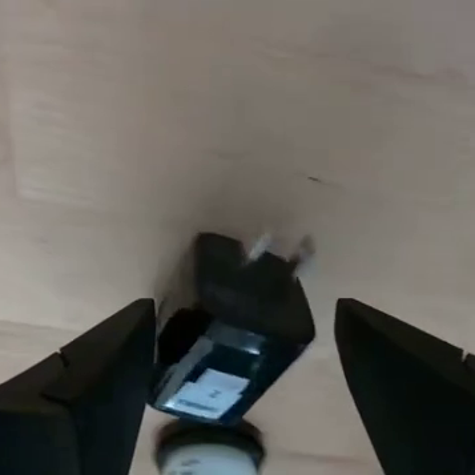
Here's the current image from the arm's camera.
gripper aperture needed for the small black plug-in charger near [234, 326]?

3 centimeters or so.

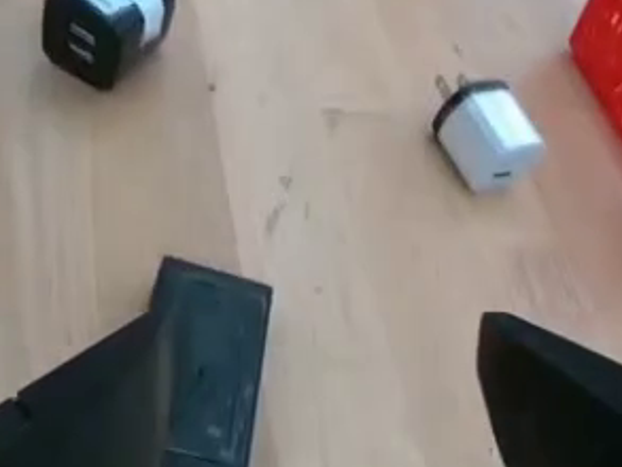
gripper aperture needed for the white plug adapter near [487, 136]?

3 centimeters or so.

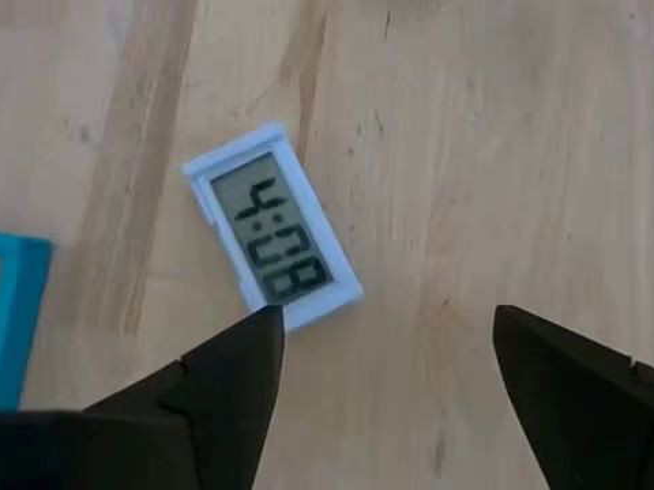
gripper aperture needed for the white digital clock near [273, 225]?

3 centimeters or so.

